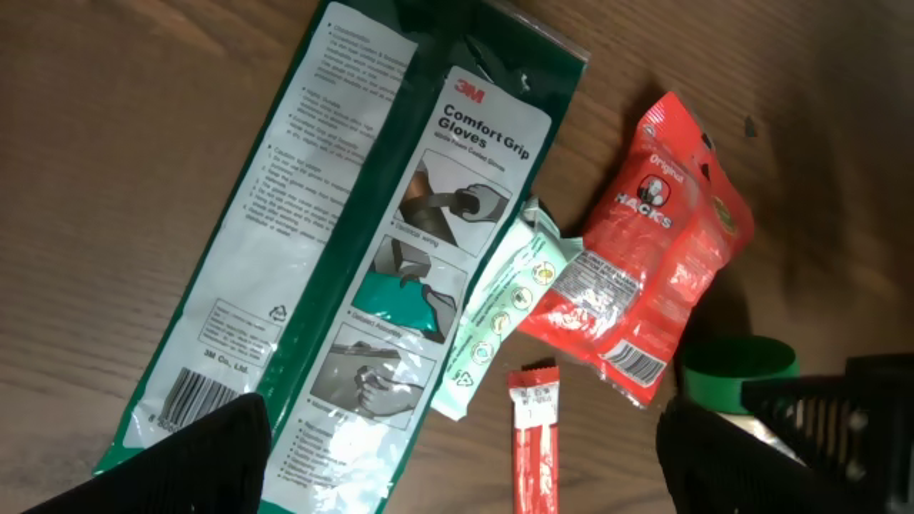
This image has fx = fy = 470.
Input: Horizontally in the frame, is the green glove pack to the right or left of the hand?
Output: left
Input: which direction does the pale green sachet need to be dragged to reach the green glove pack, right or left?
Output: left
